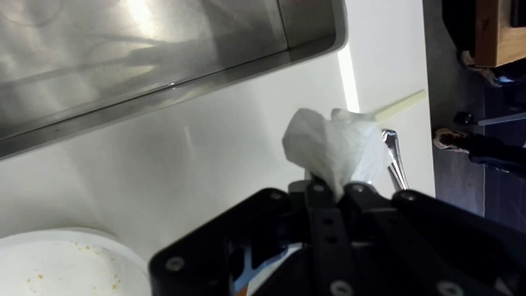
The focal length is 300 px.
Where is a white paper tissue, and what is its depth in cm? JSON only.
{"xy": [337, 147], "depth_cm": 14.0}
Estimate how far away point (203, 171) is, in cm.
27.5
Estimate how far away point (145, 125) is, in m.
0.250
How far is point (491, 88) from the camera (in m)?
1.403
